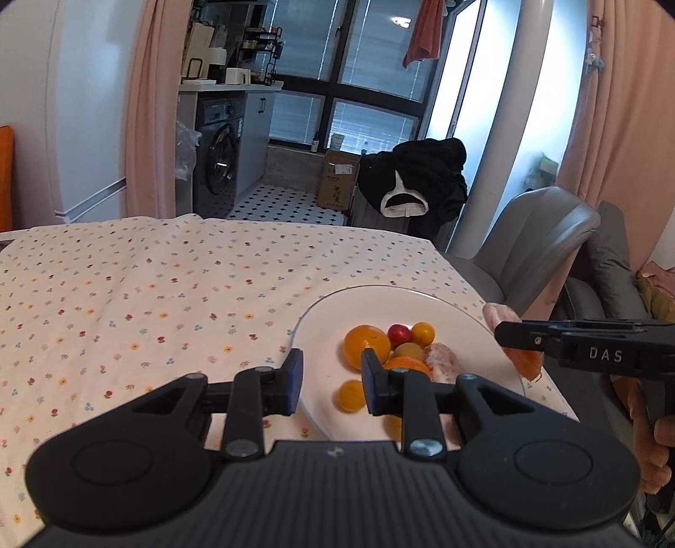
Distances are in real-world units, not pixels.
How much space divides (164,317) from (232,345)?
77 millimetres

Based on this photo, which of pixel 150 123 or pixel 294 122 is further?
pixel 294 122

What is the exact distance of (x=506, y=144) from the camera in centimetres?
100.3

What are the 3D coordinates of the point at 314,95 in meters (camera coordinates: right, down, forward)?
(-0.173, -1.594, 2.337)

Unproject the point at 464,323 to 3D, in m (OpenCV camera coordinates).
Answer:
(0.132, 0.042, 0.299)

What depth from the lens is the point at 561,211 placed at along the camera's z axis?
84.4 centimetres

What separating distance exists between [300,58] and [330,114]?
0.59 metres

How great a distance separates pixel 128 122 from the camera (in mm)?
801

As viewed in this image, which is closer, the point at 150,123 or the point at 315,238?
the point at 315,238

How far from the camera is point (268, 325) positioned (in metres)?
0.29

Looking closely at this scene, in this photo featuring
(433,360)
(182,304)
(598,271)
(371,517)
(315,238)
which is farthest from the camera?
(598,271)

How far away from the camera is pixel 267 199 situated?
2.40 metres

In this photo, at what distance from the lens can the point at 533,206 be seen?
0.97 m

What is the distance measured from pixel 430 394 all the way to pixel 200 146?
1.63 meters

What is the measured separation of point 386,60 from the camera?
2116 mm

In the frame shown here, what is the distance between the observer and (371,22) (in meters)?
1.93

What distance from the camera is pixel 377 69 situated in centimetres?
216.7

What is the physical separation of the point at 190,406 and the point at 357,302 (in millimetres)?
233

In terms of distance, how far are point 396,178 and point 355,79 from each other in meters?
1.74

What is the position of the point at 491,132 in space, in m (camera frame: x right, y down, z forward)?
(0.626, -0.597, 1.038)

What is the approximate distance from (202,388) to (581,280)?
1475 millimetres

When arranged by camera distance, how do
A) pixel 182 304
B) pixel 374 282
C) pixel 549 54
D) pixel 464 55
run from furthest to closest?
pixel 464 55, pixel 549 54, pixel 374 282, pixel 182 304
